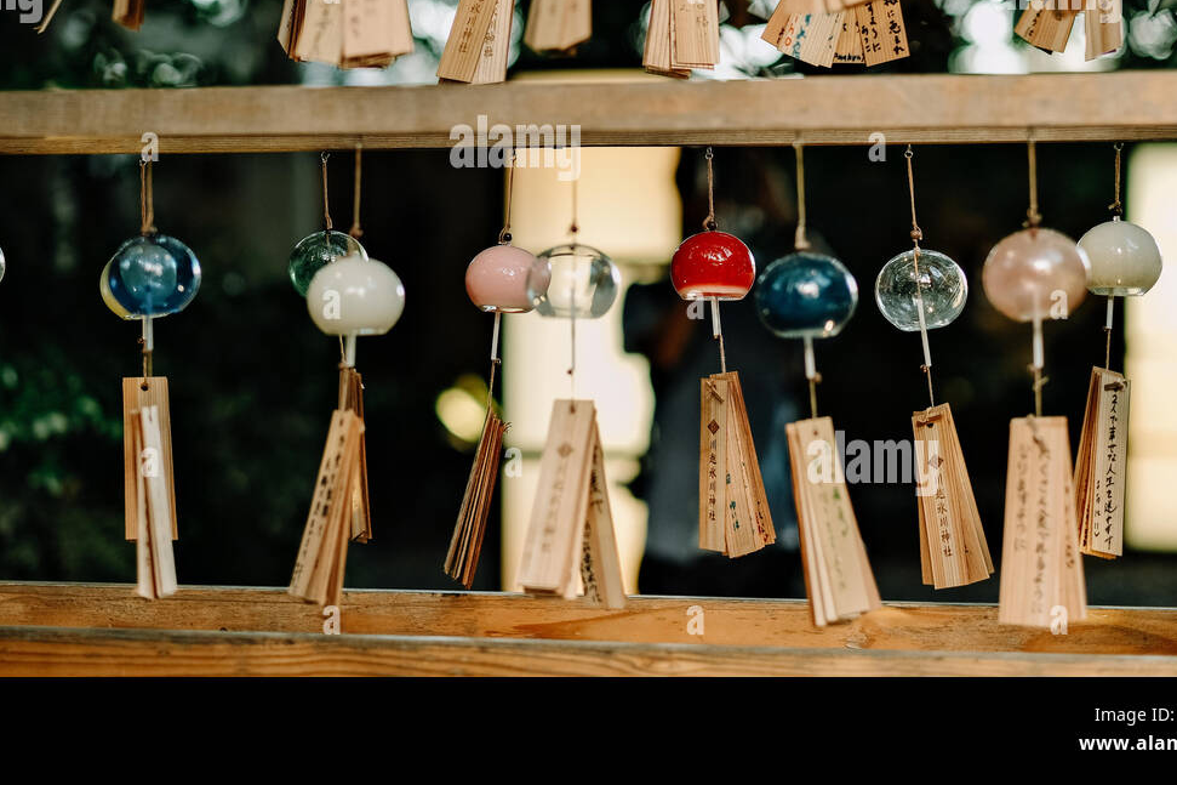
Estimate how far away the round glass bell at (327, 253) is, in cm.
192.3
